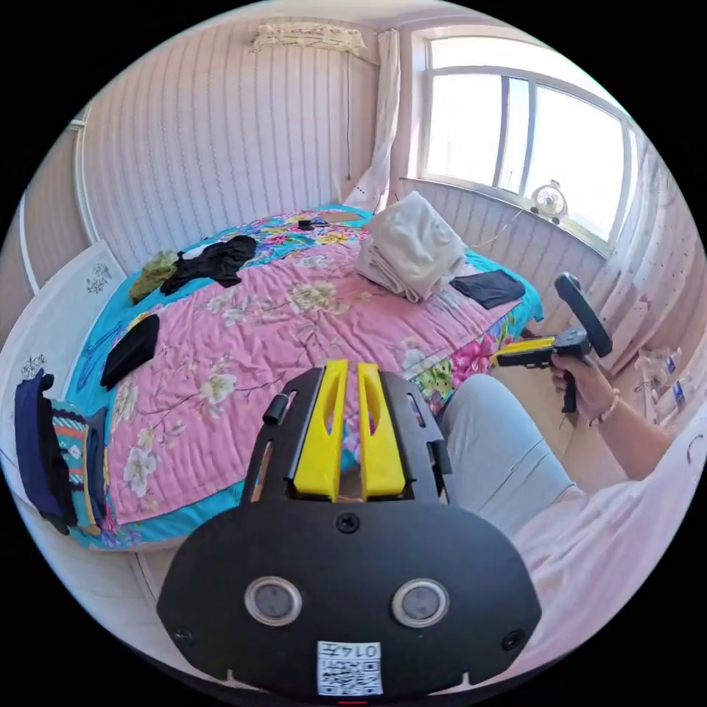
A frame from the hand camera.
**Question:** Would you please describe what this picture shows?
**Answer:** It shows a bright bedroom where clothes and folded fabric lie on a colourful bed, seen from behind a black and yellow gripper, with a person seated beside it.

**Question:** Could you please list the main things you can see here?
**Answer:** I can see a bed with a pink floral cover, several pieces of clothing, a folded light grey blanket, a window, a clock-like object on the sill, and a person holding a yellow and black device.

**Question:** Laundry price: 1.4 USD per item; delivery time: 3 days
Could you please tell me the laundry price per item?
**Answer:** The laundry price is 1.4 USD per item.

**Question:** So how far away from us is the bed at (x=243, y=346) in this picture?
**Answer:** Relative to the camera, the bed at (x=243, y=346) sits at a depth of 23in.

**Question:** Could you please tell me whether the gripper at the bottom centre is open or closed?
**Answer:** Nearly closed, with a small gap.

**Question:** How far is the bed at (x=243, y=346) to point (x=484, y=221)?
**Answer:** The Euclidean distance from the bed at (x=243, y=346) to point (x=484, y=221) measures 77in.

